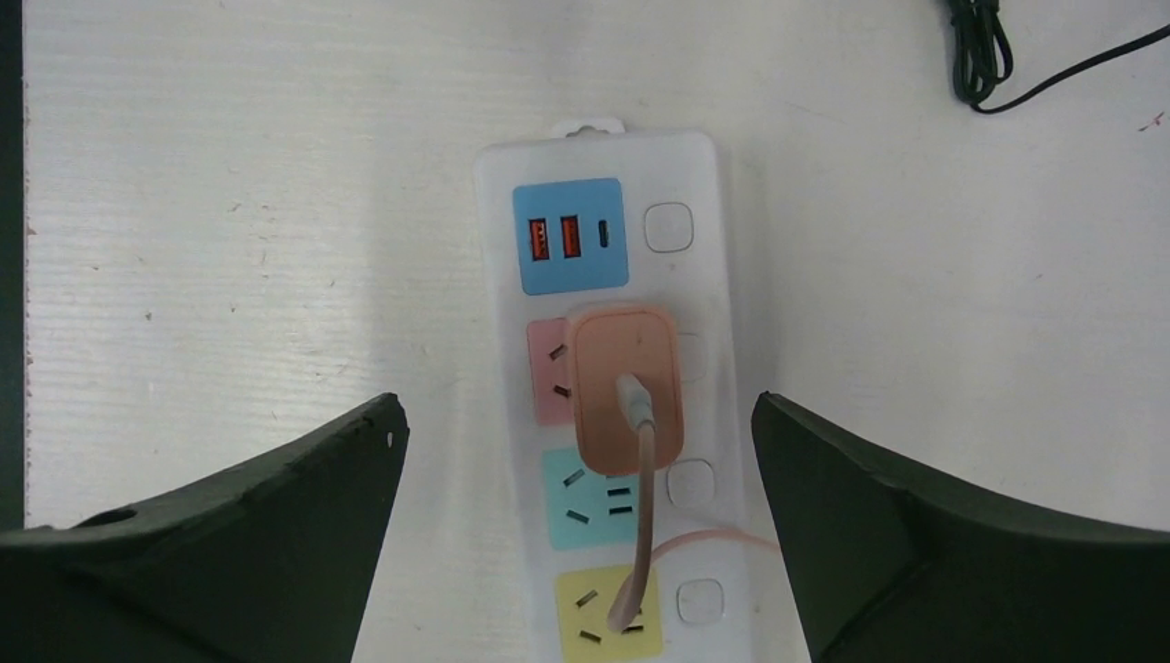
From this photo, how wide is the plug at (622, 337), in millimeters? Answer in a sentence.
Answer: For the plug at (622, 337), the width is 26 millimetres.
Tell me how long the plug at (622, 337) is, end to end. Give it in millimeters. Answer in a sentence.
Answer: The actual length of the plug at (622, 337) is close to 41 millimetres.
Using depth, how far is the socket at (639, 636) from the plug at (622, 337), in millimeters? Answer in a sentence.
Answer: Going straight from the socket at (639, 636) to the plug at (622, 337) covers 112 millimetres.
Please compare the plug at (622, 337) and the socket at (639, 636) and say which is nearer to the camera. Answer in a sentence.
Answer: Comparing the plug at (622, 337) and the socket at (639, 636), the smaller distance from the camera belongs to the plug.
